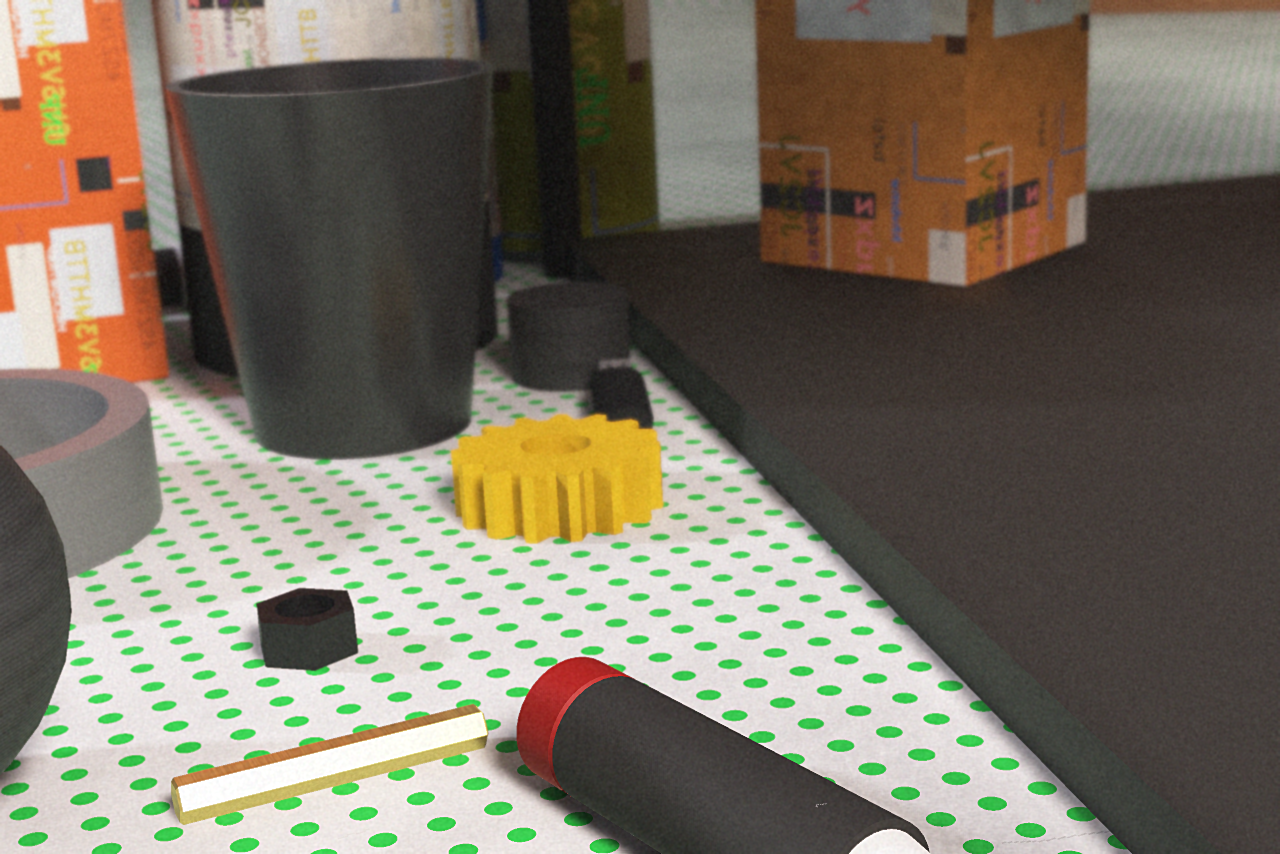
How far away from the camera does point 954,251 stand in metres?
0.512

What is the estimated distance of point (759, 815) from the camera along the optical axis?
8.93 inches

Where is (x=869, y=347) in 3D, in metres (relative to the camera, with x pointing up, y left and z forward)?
(0.020, -0.057, 0.457)

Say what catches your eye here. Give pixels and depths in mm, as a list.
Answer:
- gear (557, 478): 368 mm
- plug (621, 393): 434 mm

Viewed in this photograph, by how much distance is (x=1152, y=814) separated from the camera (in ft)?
0.783

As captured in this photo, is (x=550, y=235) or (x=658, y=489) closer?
(x=658, y=489)

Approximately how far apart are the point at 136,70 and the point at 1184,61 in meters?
0.744

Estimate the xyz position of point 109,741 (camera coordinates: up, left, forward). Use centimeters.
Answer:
(-5.0, 8.4, 29.3)

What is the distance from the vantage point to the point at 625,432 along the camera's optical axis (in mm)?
391

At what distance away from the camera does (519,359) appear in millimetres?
479

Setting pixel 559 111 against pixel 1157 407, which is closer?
pixel 1157 407

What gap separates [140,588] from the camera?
356 mm

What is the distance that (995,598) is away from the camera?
0.301 meters

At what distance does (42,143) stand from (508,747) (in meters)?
0.267

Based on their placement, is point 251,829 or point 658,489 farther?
point 658,489

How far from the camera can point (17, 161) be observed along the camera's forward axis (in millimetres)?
479

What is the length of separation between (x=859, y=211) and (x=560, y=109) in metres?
0.114

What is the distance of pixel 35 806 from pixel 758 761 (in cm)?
11.2
